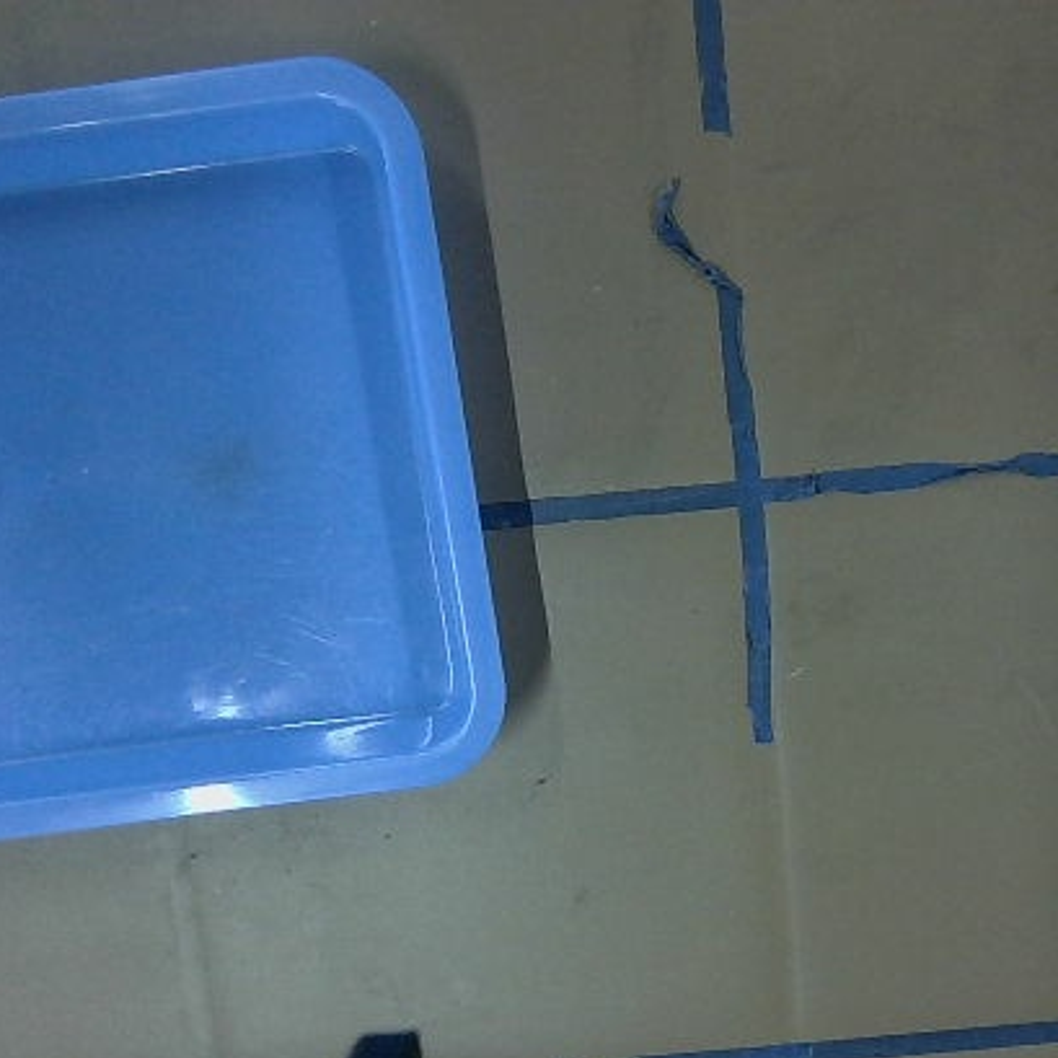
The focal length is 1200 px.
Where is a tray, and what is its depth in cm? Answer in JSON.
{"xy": [146, 441], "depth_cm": 46.4}
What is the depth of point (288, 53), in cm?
44.0
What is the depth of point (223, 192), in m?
0.448
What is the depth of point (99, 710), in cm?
48.3
